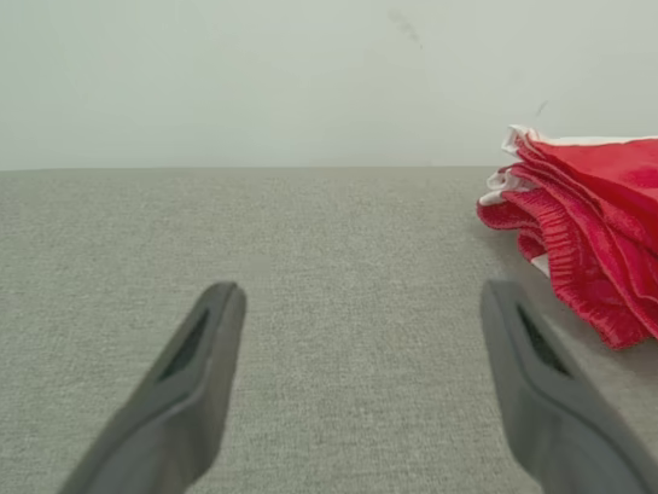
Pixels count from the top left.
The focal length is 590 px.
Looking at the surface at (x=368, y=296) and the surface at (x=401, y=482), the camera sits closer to the surface at (x=401, y=482).
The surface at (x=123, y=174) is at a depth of 0.455 meters.
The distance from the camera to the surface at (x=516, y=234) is 0.353 meters.
